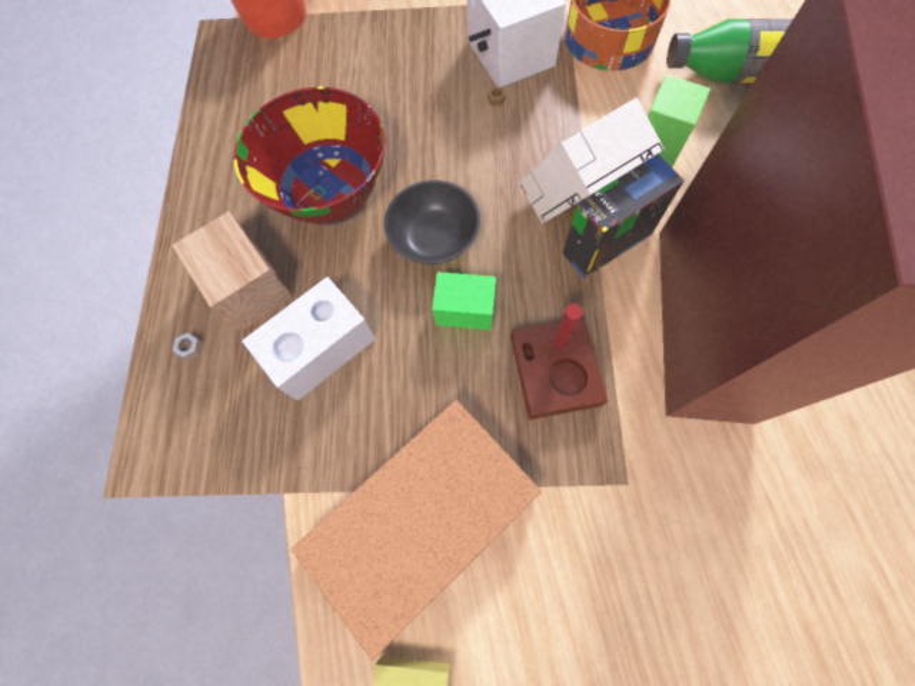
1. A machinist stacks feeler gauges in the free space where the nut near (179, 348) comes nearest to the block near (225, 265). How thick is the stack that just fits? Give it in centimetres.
3
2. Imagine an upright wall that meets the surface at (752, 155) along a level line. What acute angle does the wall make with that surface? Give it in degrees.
0
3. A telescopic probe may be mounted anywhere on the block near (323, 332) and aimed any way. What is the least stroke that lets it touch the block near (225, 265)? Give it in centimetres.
3
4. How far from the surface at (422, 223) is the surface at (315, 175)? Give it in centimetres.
12
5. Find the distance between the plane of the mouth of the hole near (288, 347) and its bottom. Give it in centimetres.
1
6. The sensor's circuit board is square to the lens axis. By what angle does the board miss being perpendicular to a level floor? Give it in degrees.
71
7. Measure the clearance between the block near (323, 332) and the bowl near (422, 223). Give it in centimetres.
6
